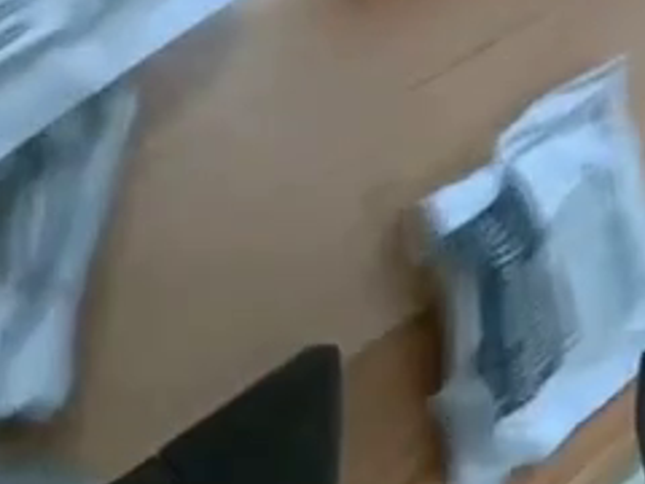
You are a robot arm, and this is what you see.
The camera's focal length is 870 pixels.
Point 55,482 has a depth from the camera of 9.7 cm.
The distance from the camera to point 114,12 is 8.5 cm.
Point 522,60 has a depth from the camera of 11.7 cm.
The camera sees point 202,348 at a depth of 10.3 cm.
